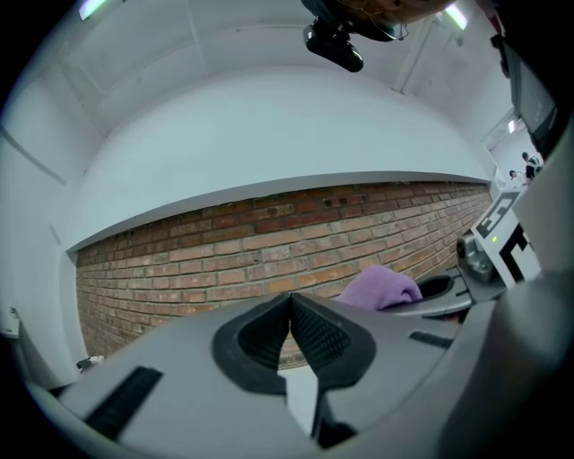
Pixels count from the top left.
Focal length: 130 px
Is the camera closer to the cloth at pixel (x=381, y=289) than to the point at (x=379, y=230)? Yes.
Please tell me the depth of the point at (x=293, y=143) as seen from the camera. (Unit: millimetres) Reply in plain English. In camera coordinates, the point at (x=293, y=143) has a depth of 488 millimeters.
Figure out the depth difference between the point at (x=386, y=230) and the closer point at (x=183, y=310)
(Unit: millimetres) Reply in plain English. Compared with the point at (x=183, y=310), the point at (x=386, y=230) is farther from the lens by 121 millimeters.
